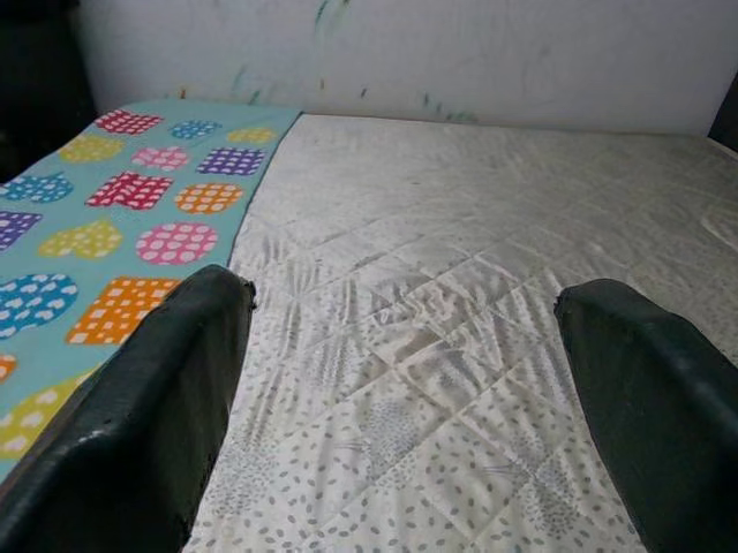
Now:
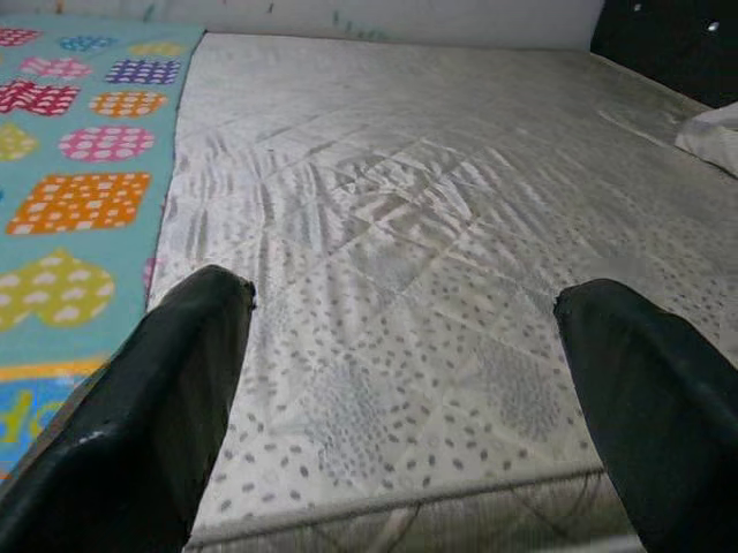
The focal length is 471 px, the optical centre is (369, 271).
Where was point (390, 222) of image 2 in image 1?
[410, 368]
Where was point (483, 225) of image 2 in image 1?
[512, 382]
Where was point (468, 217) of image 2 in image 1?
[498, 368]
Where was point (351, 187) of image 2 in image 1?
[384, 314]
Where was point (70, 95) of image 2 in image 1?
[164, 187]
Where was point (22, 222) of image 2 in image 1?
[81, 330]
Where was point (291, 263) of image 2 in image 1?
[295, 409]
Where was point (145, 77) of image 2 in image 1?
[231, 167]
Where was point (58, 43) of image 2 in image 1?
[171, 130]
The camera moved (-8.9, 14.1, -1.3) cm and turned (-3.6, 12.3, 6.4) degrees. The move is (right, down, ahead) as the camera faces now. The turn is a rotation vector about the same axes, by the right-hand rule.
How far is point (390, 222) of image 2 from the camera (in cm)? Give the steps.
Match in image 1: (410, 368)
Lens distortion: small
Without the rotation = (410, 368) rotated by (3.6, -12.3, -6.4) degrees = (318, 338)
Shift in y = 338 - 222 = 116 px
Pixels from centre = 338 - 271 = 67 px
Depth = (focal length * move down - pixels from centre * move ahead) / shift = (471 * 14.1 - 67 * (-1.3)) / 116 = (6641.1 - (-87.1)) / 116 = 6728.2 / 116 = 58.0 cm
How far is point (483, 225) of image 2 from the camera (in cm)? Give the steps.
Match in image 1: (512, 382)
Lens distortion: small
Without the rotation = (512, 382) rotated by (3.6, -12.3, -6.4) degrees = (415, 337)
Shift in y = 337 - 225 = 112 px
Pixels from centre = 337 - 271 = 66 px
Depth = (focal length * move down - pixels from centre * move ahead) / shift = (471 * 14.1 - 66 * (-1.3)) / 112 = (6641.1 - (-85.8)) / 112 = 6726.9 / 112 = 60.1 cm
